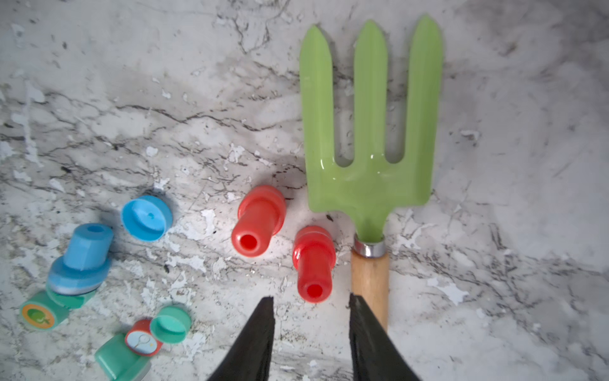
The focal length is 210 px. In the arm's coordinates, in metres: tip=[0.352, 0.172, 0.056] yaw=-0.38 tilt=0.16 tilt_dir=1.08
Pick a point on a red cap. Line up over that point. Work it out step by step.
Red cap: pixel (314, 254)
Spot straight below the gripper: (307, 293)
Error right in the picture ≈ 0.004 m
Error up in the picture ≈ 0.011 m
Picture right, in the arm's axes = (cos(yaw), sin(yaw)) = (cos(-0.38), sin(-0.38)) = (0.929, -0.371)
Picture up, in the arm's axes = (-sin(yaw), cos(yaw)) = (0.371, 0.929)
Move = error right · picture right + error up · picture up = 0.004 · (0.929, -0.371) + 0.011 · (0.371, 0.929) = (0.008, 0.009) m
New position = tip + move = (0.352, 0.172) + (0.008, 0.009) = (0.360, 0.181) m
Length of the move = √(0.008² + 0.009²) = 0.012 m
Lined up already (within 0.02 m)? 0.012 < 0.02, so yes
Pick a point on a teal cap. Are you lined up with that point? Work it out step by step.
Teal cap: pixel (170, 326)
Spot straight below the gripper: (307, 293)
Error right in the picture ≈ -0.103 m
Error up in the picture ≈ -0.064 m
Picture right, in the arm's axes = (cos(yaw), sin(yaw)) = (cos(-0.38), sin(-0.38)) = (0.929, -0.371)
Picture up, in the arm's axes = (-sin(yaw), cos(yaw)) = (0.371, 0.929)
Move = error right · picture right + error up · picture up = -0.103 · (0.929, -0.371) + (-0.064) · (0.371, 0.929) = (-0.119, -0.021) m
New position = tip + move = (0.352, 0.172) + (-0.119, -0.021) = (0.233, 0.151) m
Length of the move = √((-0.119)² + (-0.021)²) = 0.121 m
Lined up (within 0.02 m)? 0.121 ≥ 0.02, so no
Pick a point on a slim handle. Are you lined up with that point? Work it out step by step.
Slim handle: pixel (369, 270)
Spot straight below the gripper: (307, 293)
Error right in the picture ≈ 0.036 m
Error up in the picture ≈ -0.001 m
Picture right, in the arm's axes = (cos(yaw), sin(yaw)) = (cos(-0.38), sin(-0.38)) = (0.929, -0.371)
Picture up, in the arm's axes = (-sin(yaw), cos(yaw)) = (0.371, 0.929)
Move = error right · picture right + error up · picture up = 0.036 · (0.929, -0.371) + (-0.001) · (0.371, 0.929) = (0.033, -0.014) m
New position = tip + move = (0.352, 0.172) + (0.033, -0.014) = (0.385, 0.158) m
Length of the move = √(0.033² + (-0.014)²) = 0.036 m
Lined up (within 0.02 m)? 0.036 ≥ 0.02, so no
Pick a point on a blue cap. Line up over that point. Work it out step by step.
Blue cap: pixel (147, 217)
Spot straight below the gripper: (307, 293)
Error right in the picture ≈ -0.100 m
Error up in the picture ≈ 0.020 m
Picture right, in the arm's axes = (cos(yaw), sin(yaw)) = (cos(-0.38), sin(-0.38)) = (0.929, -0.371)
Picture up, in the arm's axes = (-sin(yaw), cos(yaw)) = (0.371, 0.929)
Move = error right · picture right + error up · picture up = -0.100 · (0.929, -0.371) + 0.020 · (0.371, 0.929) = (-0.085, 0.056) m
New position = tip + move = (0.352, 0.172) + (-0.085, 0.056) = (0.267, 0.228) m
Length of the move = √((-0.085)² + 0.056²) = 0.102 m
Lined up already (within 0.02 m)? 0.102 ≥ 0.02, so no
